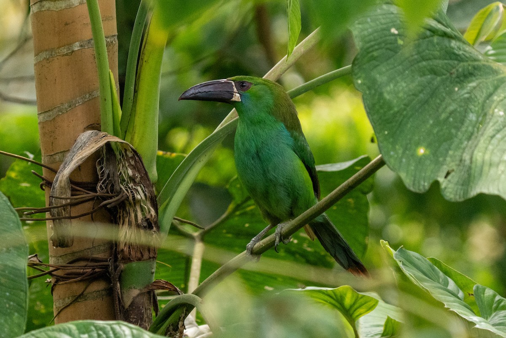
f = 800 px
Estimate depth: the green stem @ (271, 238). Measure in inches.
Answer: approx. 32 inches
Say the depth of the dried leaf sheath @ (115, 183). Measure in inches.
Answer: approx. 32 inches
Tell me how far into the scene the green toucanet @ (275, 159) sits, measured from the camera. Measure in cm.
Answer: approx. 103 centimeters
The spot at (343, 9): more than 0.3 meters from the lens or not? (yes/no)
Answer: yes
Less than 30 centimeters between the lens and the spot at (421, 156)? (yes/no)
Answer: no
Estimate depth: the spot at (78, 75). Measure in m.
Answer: approx. 0.84 meters
